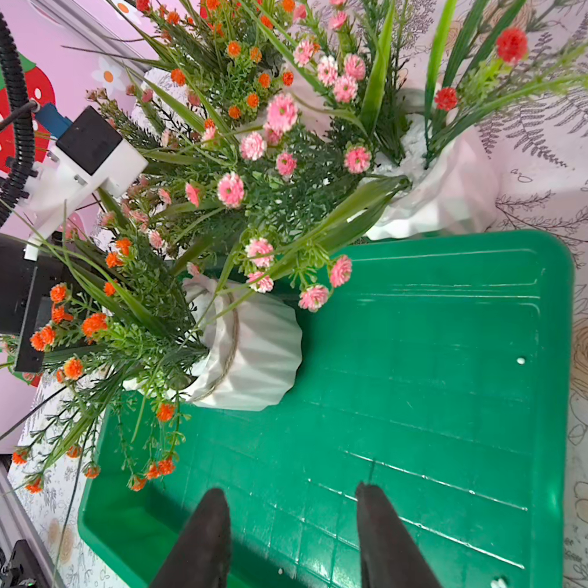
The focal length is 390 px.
Check the distance from my fingertips to the storage box @ column 433, row 372. Report lengths in cm. Approximately 18.8 centimeters
